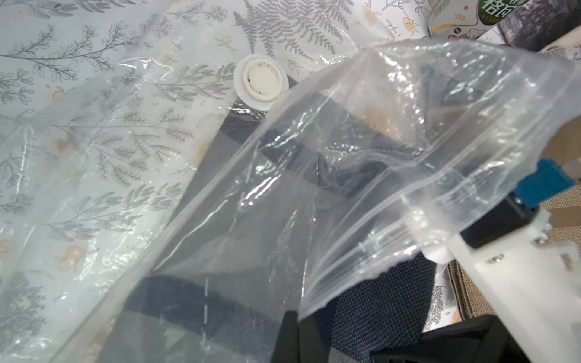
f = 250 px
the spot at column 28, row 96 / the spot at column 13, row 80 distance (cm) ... 1.8
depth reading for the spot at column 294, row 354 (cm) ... 7.2
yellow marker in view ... no
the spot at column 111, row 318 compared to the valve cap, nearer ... spot at column 111, row 318
